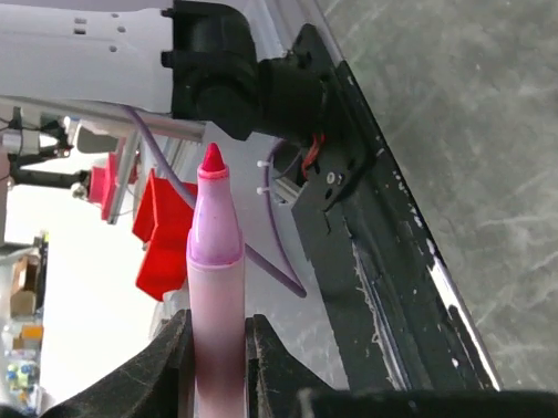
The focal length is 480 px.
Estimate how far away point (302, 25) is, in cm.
50.3
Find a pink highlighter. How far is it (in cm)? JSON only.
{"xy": [216, 240], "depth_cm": 11.4}
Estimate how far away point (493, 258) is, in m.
0.268
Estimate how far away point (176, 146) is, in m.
0.910
